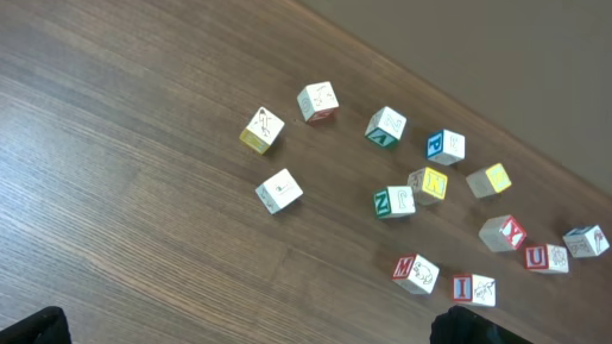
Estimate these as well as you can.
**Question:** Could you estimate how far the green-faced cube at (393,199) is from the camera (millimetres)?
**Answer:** 403 millimetres

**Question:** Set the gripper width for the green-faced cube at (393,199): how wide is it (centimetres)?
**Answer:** 4.0 centimetres

